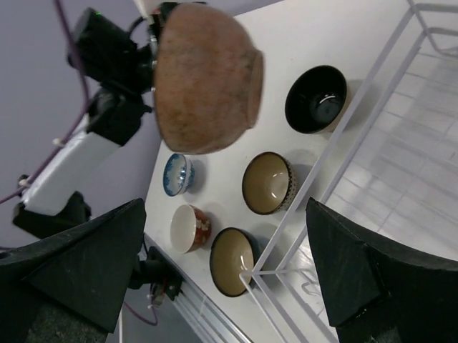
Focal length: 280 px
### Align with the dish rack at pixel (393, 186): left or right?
right

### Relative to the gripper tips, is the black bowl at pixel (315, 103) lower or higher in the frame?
higher

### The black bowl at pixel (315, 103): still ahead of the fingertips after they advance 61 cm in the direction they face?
no

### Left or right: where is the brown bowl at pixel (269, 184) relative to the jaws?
right

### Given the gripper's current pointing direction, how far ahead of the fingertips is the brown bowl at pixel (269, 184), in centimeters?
24.9

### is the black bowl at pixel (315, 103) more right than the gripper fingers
yes

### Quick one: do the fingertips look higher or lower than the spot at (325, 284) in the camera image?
higher

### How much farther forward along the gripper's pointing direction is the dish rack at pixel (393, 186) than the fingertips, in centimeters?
15.4

